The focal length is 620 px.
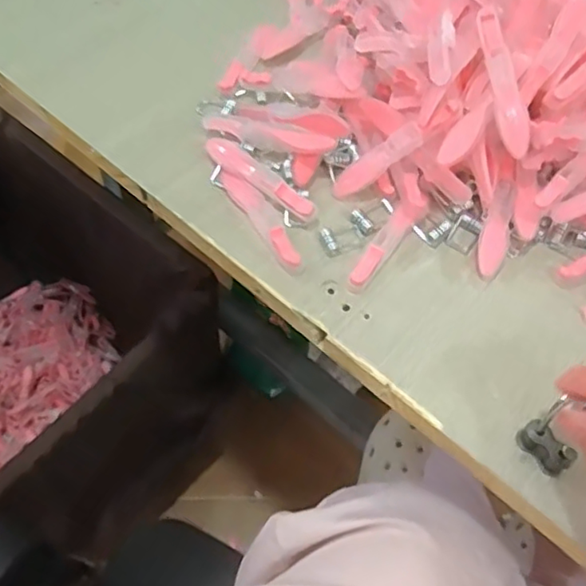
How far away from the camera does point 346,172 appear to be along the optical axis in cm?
33.9

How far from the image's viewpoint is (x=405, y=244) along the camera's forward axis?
32.8cm

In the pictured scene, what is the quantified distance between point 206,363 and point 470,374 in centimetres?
53.5

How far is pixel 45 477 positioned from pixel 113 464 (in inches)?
4.54

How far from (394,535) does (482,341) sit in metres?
0.11

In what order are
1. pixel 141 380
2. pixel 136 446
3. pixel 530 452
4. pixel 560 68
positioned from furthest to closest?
1. pixel 136 446
2. pixel 141 380
3. pixel 560 68
4. pixel 530 452

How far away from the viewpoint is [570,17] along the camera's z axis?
323 mm

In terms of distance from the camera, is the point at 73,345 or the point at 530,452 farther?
the point at 73,345

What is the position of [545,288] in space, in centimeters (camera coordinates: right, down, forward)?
(13.1, -0.2, 32.0)

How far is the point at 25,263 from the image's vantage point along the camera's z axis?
105.4 cm

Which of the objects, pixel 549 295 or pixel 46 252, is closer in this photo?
pixel 549 295

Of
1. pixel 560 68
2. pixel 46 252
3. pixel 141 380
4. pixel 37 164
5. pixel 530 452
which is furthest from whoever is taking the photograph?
pixel 46 252

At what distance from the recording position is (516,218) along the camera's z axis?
321mm

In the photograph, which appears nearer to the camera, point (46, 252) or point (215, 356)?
point (215, 356)

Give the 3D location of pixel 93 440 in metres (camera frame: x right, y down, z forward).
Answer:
(-0.211, 0.156, 0.653)

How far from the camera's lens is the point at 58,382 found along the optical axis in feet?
3.17

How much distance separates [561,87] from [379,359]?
16.9cm

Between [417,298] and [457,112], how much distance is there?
99mm

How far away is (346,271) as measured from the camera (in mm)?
317

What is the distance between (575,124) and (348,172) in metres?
0.12

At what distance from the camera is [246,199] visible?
330 mm

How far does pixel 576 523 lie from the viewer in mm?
261

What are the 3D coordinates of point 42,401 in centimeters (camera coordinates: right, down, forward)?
(-38.6, 16.8, 94.9)
